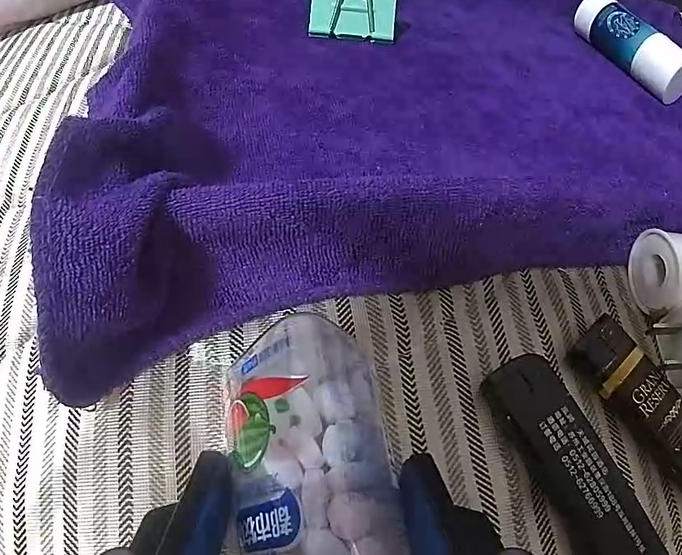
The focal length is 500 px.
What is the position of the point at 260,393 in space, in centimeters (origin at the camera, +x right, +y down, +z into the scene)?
(-1.8, 2.5, 10.7)

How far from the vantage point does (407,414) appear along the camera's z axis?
0.433ft

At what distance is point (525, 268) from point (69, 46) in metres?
0.260

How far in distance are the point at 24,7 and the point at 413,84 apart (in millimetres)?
241

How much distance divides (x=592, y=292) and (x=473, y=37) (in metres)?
0.160

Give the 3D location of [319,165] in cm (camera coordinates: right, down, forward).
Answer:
(-0.7, -4.0, 17.5)

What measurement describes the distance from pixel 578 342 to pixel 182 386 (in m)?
0.119

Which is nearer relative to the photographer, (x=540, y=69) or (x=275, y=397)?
(x=275, y=397)

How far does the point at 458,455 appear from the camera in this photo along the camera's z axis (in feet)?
0.412

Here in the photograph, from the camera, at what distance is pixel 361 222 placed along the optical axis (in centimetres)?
13.0

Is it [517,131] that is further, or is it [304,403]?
[517,131]

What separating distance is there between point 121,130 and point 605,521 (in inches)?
6.47

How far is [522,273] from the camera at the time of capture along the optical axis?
0.529 ft

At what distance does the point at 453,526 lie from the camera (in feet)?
0.270

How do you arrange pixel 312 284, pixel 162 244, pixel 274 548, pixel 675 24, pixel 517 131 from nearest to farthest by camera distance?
pixel 274 548, pixel 162 244, pixel 312 284, pixel 517 131, pixel 675 24

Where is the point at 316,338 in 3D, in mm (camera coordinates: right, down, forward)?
(-6, 14, 114)

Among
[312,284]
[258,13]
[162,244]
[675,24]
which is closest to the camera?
[162,244]

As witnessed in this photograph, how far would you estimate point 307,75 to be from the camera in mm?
207

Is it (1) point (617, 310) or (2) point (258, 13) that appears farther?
(2) point (258, 13)

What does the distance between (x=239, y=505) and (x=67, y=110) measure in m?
0.193

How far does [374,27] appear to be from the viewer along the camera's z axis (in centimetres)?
22.3

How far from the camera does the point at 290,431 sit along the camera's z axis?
10.1 centimetres

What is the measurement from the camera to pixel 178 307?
0.129 metres
